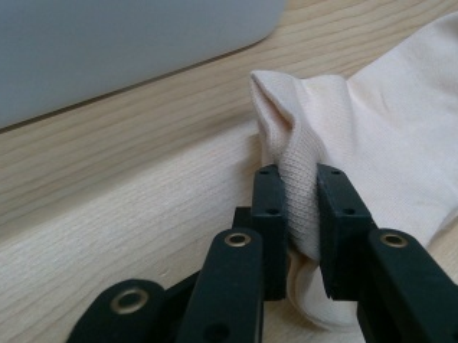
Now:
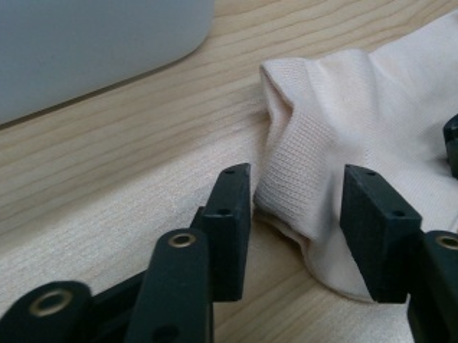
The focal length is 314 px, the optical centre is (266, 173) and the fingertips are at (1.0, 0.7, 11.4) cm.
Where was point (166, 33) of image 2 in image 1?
[255, 20]
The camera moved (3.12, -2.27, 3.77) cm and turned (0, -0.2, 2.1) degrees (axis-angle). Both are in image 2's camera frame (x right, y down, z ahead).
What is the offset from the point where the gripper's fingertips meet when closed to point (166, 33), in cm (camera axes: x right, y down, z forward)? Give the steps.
Match in image 1: (255, 20)
Lens distortion: small
With the camera's turn undone = (255, 20) rotated by (0, 0.2, -2.1) degrees = (250, 21)
Parallax in x = 250 - 166 = 84 px
Pixels from centre = 250 - 266 = -16 px
Depth = (focal length * move right - pixels from centre * move ahead) / parallax = (314 * 3.12 - (-16) * 3.77) / 84 = (979.68 - (-60.32)) / 84 = 1040 / 84 = 12.4 cm
Right of the camera = (x - centre x) * depth / focal length = (166 - 266) * 12.4 / 314 = -3.9 cm
Down from the camera = (y - centre y) * depth / focal length = (33 - 173) * 12.4 / 314 = -5.5 cm
Offset = (right, down, depth) - fingertips = (-3.9, -5.5, 12.4) - (1.0, 0.7, 11.4) = (-4.9, -6.2, 1.0) cm
Would closing now pinch that exact spot? no
